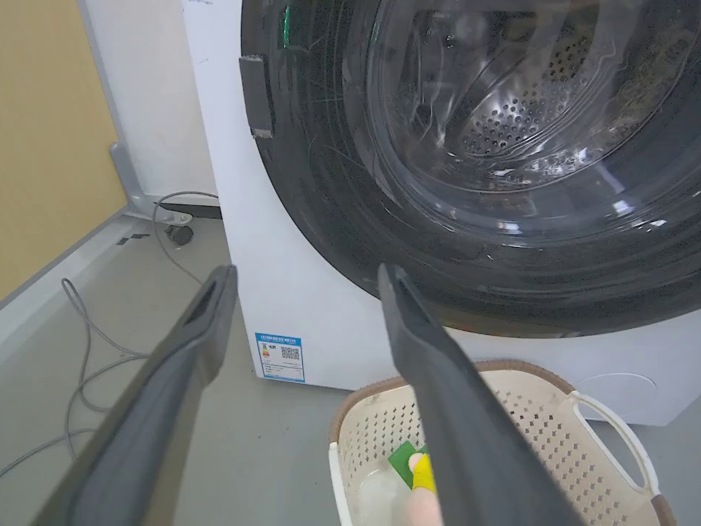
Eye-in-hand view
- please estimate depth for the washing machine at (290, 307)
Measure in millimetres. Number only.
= 466
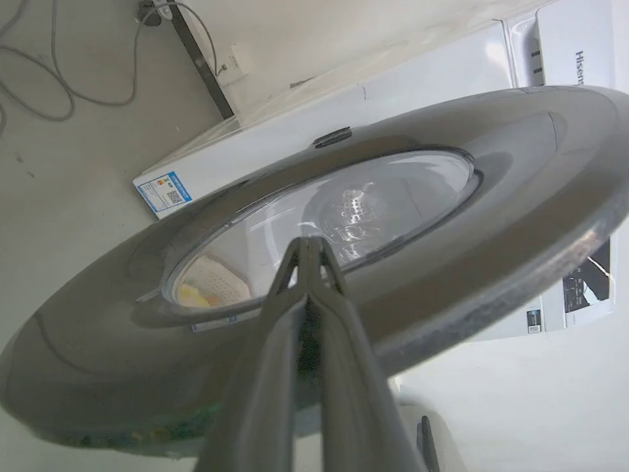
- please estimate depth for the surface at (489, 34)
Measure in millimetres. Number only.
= 429
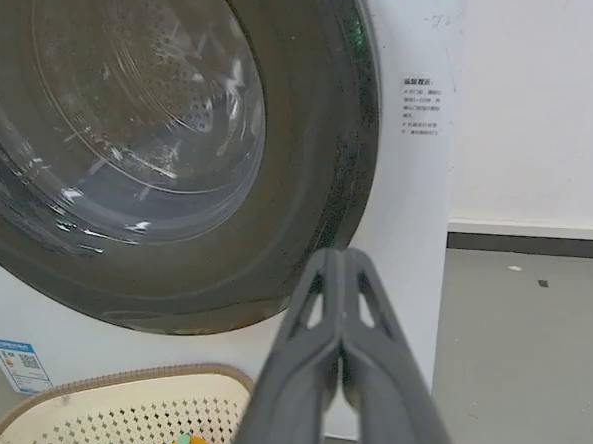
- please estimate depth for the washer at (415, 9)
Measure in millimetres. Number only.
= 352
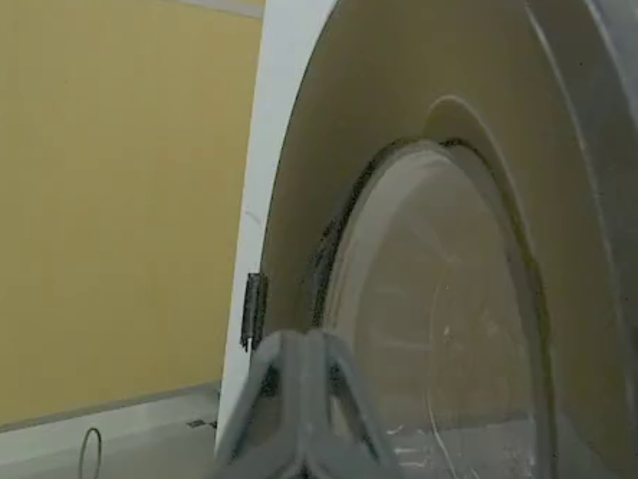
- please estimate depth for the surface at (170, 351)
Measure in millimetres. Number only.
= 1288
